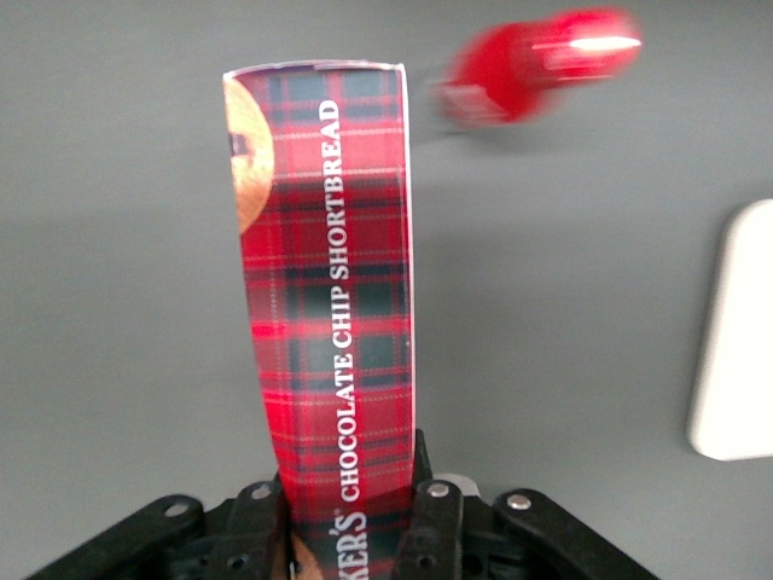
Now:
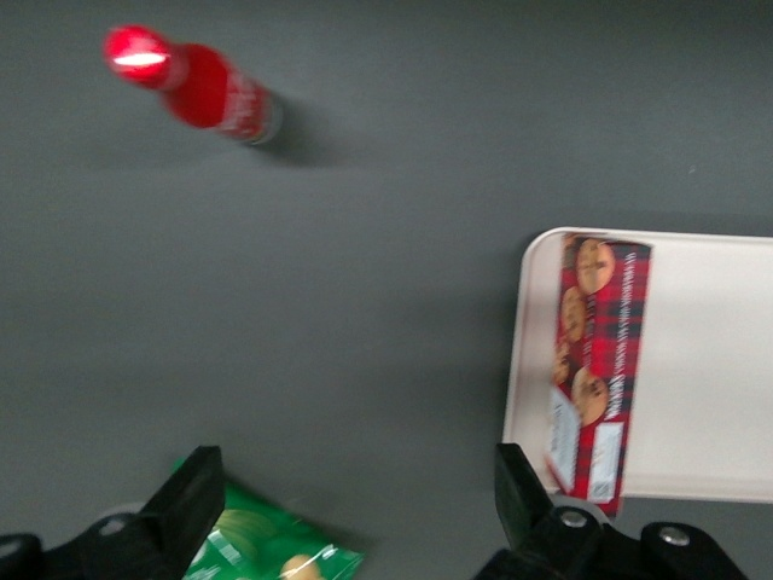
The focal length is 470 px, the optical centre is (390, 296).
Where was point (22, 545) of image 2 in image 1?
on the gripper
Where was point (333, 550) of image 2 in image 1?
hidden
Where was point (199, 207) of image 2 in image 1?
[478, 201]
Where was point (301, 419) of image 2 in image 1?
[559, 417]
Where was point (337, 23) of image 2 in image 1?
out of view
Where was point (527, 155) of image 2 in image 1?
out of view
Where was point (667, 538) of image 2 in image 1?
on the gripper
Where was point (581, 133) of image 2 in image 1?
out of view
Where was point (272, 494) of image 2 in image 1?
hidden
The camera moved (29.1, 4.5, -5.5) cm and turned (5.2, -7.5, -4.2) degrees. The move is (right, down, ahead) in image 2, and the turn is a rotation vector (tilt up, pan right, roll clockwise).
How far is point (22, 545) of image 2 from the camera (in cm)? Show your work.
In image 1: it moves with the camera, so can't triangulate
Depth ≈ 9.8 cm
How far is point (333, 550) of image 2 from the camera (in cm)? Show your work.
In image 1: hidden, so can't triangulate
Depth ≈ 46.7 cm
